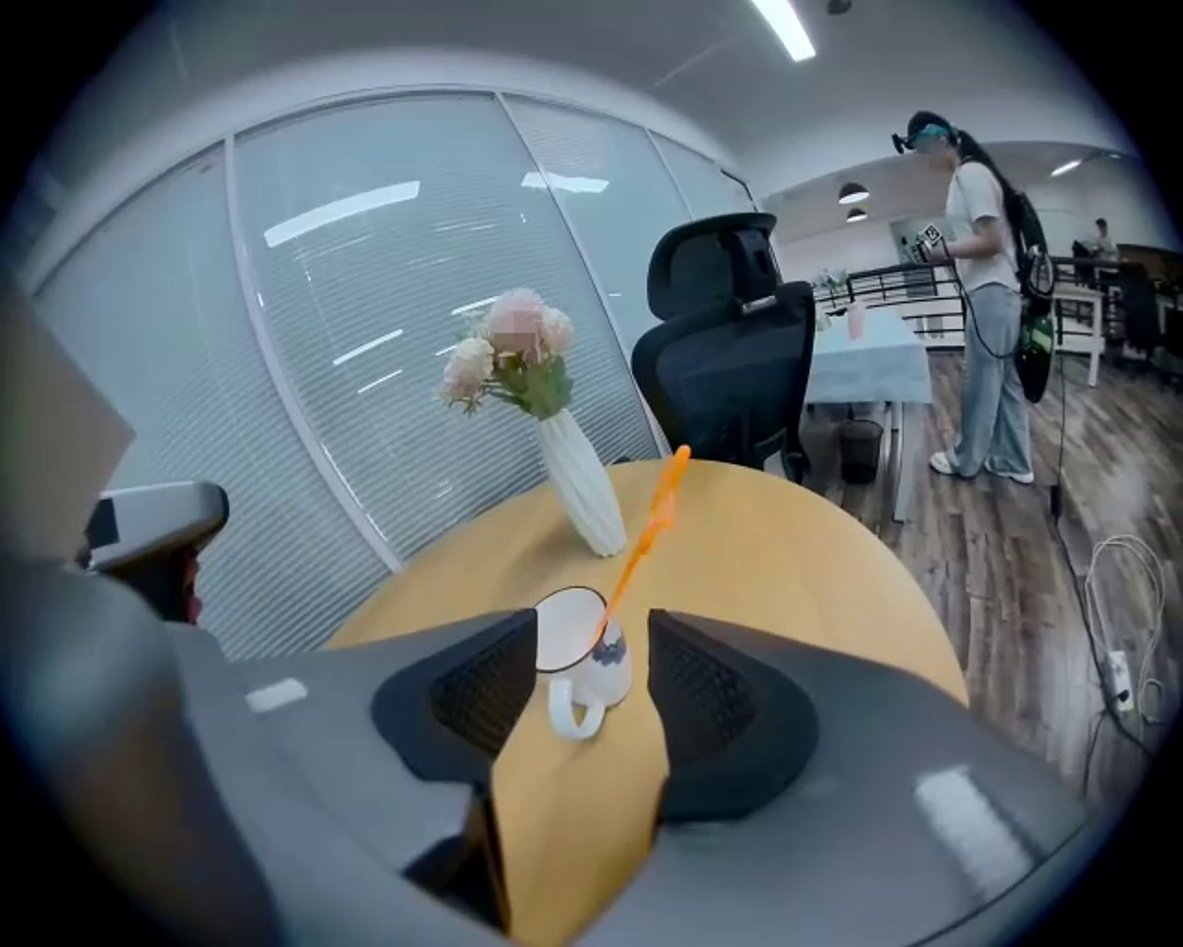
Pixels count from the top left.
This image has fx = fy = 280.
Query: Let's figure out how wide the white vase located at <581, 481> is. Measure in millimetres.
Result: Around 64 millimetres, I'd say.
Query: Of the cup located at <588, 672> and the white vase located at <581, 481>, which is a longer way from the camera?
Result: My answer is the white vase.
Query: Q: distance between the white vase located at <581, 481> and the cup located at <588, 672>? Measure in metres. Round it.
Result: About 0.21 metres, straight-line.
